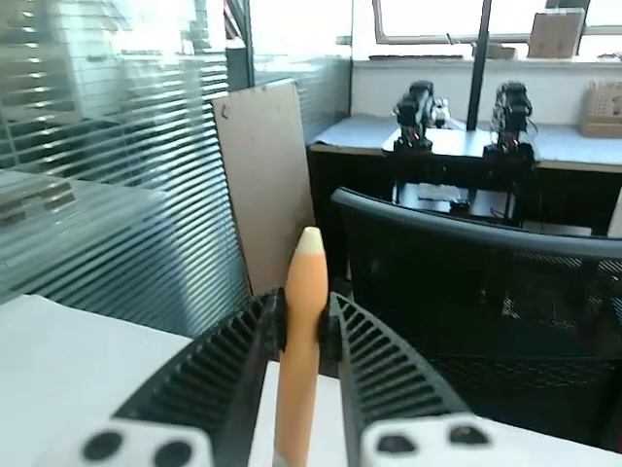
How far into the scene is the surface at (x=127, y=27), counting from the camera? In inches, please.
I'd say 31.8 inches.

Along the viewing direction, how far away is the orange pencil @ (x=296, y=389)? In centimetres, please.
Looks like 14.4 centimetres.

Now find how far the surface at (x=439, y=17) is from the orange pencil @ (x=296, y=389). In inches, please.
They're about 71.7 inches apart.

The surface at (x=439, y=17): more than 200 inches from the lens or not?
No

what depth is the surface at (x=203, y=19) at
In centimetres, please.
Its depth is about 99.7 centimetres.

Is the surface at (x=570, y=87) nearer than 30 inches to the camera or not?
No

